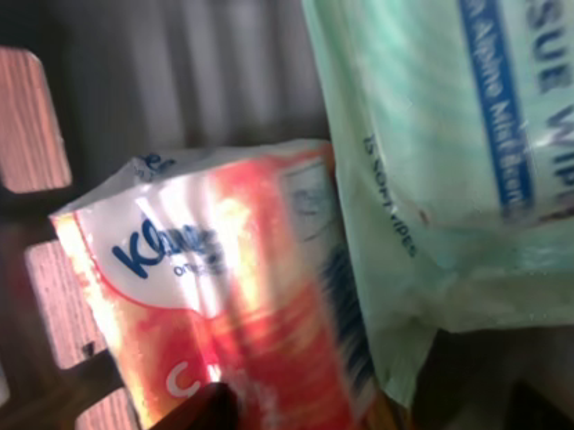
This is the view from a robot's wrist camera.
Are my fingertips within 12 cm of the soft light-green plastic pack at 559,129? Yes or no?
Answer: yes
